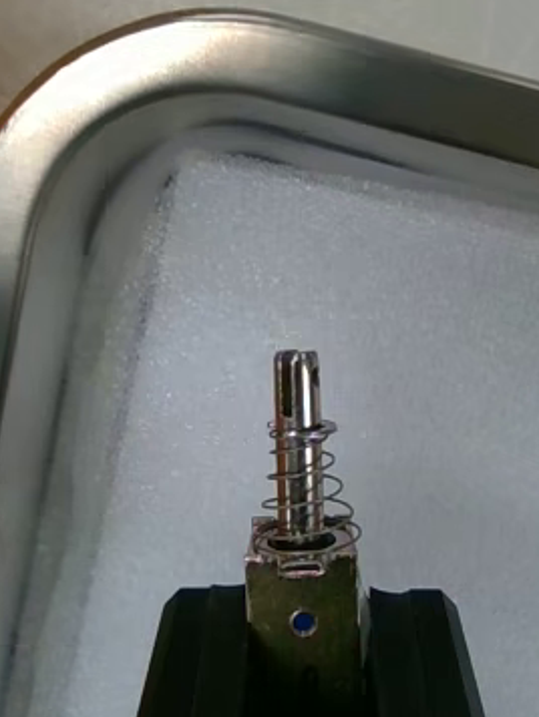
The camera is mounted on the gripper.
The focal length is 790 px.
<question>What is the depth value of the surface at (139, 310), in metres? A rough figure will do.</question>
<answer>The depth is 0.14 m.</answer>
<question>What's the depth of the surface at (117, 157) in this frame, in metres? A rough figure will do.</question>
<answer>Depth: 0.12 m.</answer>
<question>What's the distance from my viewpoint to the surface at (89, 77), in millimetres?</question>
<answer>It's 107 mm away.</answer>
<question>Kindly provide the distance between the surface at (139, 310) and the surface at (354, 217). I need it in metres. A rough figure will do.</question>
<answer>About 0.04 m.</answer>
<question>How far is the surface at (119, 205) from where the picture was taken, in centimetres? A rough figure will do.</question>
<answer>It's 13 cm away.</answer>
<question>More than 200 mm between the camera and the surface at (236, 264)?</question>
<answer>No</answer>
